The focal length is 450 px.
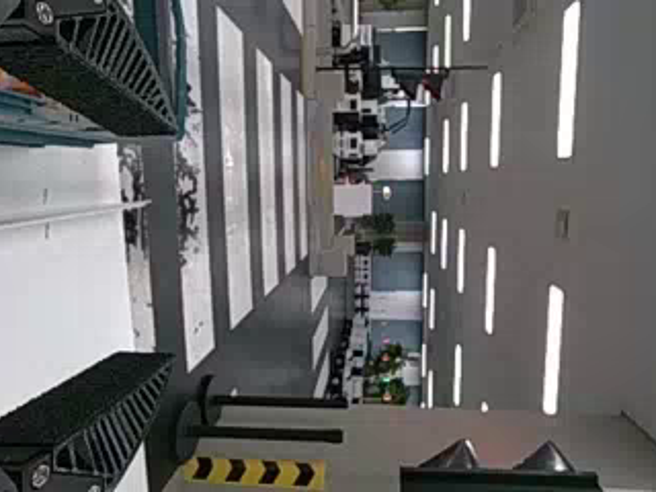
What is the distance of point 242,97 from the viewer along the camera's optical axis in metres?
3.49

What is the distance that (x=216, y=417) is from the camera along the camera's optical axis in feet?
9.44

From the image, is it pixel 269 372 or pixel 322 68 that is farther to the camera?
pixel 322 68

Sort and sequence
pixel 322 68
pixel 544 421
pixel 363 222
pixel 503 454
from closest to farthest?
pixel 503 454 < pixel 544 421 < pixel 322 68 < pixel 363 222

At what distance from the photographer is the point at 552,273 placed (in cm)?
411.3

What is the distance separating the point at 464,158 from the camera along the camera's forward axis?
27.360 ft

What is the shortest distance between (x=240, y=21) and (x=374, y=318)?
10.88 m

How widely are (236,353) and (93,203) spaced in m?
2.98

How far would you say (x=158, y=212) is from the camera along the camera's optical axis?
219.9 cm

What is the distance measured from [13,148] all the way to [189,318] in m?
2.24

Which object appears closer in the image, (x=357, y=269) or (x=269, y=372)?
(x=269, y=372)

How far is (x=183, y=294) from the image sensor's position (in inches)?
97.52

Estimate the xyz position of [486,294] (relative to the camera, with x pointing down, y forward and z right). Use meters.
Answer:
(0.707, 6.481, 2.327)

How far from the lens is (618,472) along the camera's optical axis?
7.534ft

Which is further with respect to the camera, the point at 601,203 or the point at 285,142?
the point at 285,142

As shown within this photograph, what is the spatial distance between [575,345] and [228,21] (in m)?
3.69

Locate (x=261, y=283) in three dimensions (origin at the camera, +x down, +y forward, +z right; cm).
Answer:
(34.5, 405.3, -60.3)

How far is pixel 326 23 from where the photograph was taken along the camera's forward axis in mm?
7430

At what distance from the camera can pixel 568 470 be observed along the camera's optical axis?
170.0 cm

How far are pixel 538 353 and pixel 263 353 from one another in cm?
273.4

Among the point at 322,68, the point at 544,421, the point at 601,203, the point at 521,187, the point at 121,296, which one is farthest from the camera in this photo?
the point at 322,68

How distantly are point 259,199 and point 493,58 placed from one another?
431.5cm

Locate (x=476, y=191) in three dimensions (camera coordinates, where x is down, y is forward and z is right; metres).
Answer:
(-0.899, 7.320, 2.459)
